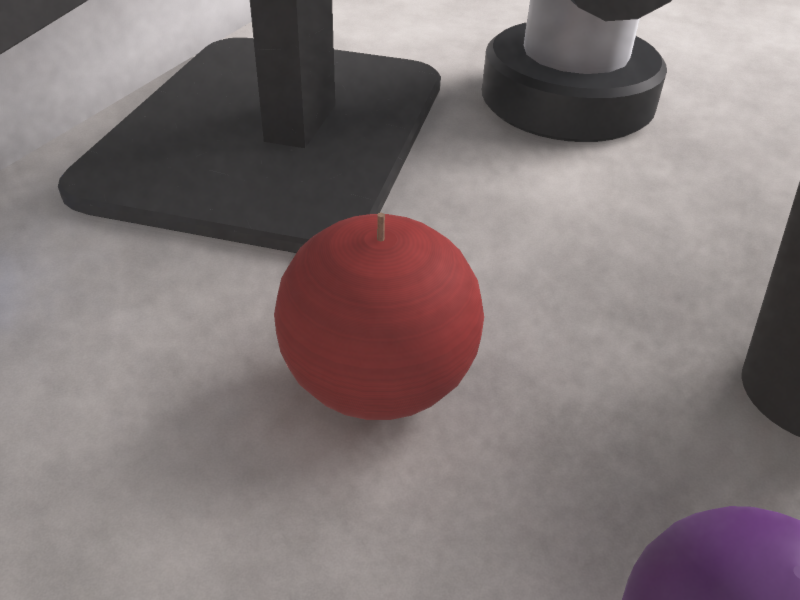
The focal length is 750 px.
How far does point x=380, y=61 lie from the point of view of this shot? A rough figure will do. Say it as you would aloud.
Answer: Twenty inches.
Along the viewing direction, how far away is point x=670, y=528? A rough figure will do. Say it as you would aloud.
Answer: Eight inches.
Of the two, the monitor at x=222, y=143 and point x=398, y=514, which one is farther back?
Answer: The monitor at x=222, y=143.
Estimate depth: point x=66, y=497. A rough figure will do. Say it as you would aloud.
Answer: Ten inches.
